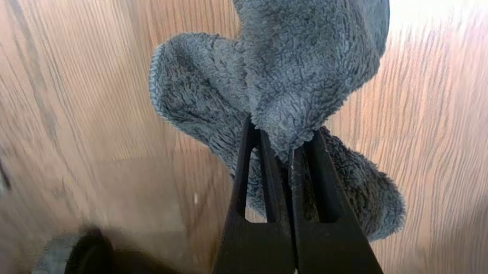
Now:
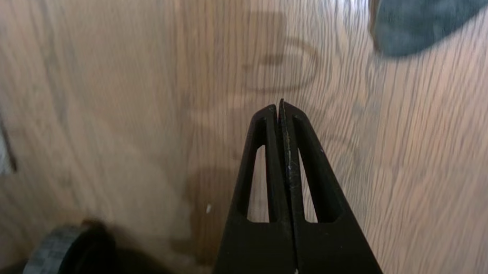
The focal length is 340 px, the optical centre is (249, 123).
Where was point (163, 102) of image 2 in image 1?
[146, 107]
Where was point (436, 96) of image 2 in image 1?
[377, 75]
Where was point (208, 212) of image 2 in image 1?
[195, 202]
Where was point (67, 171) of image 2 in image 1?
[60, 182]
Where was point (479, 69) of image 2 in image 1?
[408, 50]
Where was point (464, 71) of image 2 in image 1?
[396, 53]
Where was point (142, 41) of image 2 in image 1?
[121, 55]
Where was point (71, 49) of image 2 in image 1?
[56, 68]
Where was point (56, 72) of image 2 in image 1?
[43, 91]
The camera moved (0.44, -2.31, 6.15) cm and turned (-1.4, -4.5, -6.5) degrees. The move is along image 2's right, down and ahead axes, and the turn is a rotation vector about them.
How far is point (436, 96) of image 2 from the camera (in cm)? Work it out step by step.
In image 1: (377, 75)
Lens distortion: small
Corrected for the turn = (377, 75) rotated by (1.4, 4.5, 6.5) degrees = (414, 82)
Disparity in x = 414 - 436 = -22 px
Pixels from centre = 414 - 249 = 165 px
Depth = (focal length · move right - pixels from centre · move ahead) / disparity = (340 · 0.44 - 165 · 6.15) / (-22) = (149.6 - 1014.75) / (-22) = -865.15 / (-22) = 39.3 cm
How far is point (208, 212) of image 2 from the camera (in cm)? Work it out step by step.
In image 1: (195, 202)
Lens distortion: small
Corrected for the turn = (195, 202) rotated by (1.4, 4.5, 6.5) degrees = (214, 188)
Disparity in y = 188 - 212 = -24 px
Pixels from centre = 188 - 123 = 65 px
Depth = (focal length · move down - pixels from centre · move ahead) / disparity = (340 · (-2.31) - 65 · 6.15) / (-24) = (-785.4 - 399.75) / (-24) = -1185.15 / (-24) = 49.4 cm
